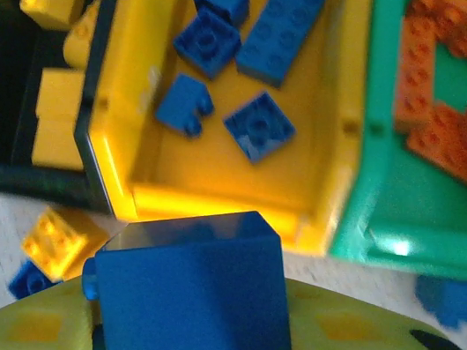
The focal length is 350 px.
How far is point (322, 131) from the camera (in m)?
0.180
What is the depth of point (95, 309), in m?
0.073
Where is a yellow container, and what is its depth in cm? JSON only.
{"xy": [160, 174], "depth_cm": 23.3}
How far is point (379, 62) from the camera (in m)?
0.142
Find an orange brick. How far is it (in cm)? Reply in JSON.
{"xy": [415, 83], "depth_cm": 18.2}
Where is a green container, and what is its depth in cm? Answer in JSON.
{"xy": [425, 213], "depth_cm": 19.6}
